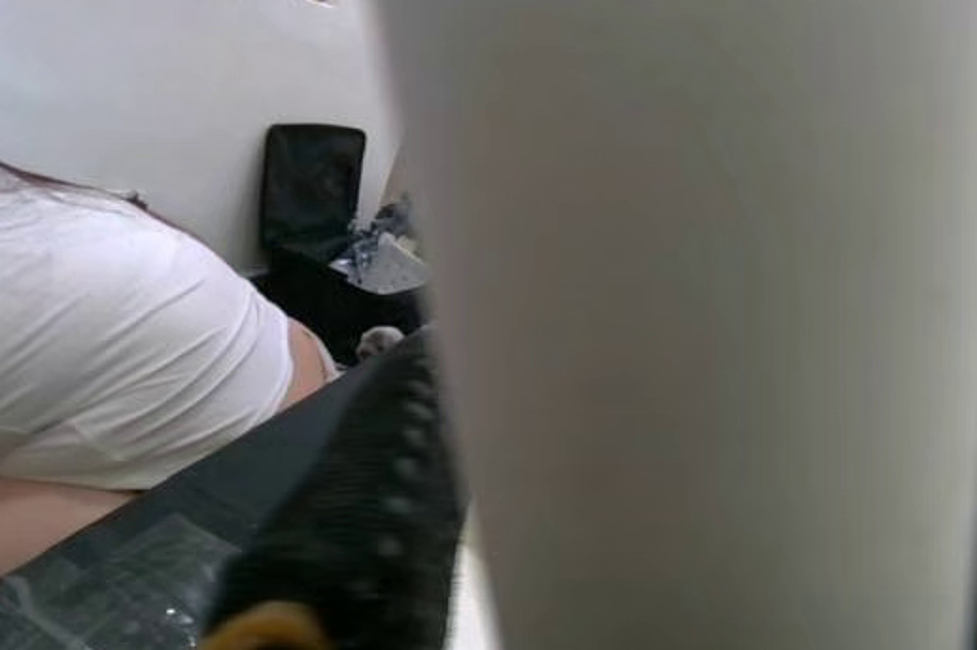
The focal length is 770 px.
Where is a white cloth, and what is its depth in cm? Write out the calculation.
Pixel: (116, 354)
Endpoints: (123, 203), (123, 488)
Span in pixels = 488 - 203 = 285 px
Physical span ~ 31.4 cm
Distance = focal length * physical span / span in pixels = 770 * 31.4 / 285 = 84.8 cm
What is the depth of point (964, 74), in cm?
5.2
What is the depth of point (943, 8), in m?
0.05
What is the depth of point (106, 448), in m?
0.80
